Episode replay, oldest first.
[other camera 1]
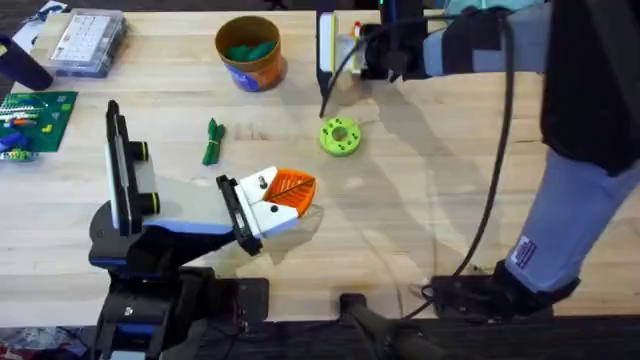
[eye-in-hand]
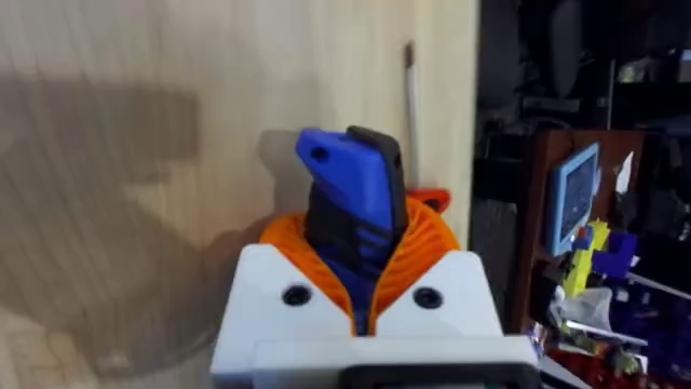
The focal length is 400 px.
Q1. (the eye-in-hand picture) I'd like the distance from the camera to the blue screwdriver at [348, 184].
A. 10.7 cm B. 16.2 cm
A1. B. 16.2 cm

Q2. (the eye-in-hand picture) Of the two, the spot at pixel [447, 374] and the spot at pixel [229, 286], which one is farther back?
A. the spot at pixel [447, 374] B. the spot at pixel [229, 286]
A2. B. the spot at pixel [229, 286]

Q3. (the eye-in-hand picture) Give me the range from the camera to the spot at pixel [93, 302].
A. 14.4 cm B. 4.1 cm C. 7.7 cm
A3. A. 14.4 cm

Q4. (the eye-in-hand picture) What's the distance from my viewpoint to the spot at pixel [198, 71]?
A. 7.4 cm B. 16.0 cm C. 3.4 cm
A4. B. 16.0 cm

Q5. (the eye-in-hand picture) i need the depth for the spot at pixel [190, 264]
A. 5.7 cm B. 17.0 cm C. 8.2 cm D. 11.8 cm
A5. B. 17.0 cm

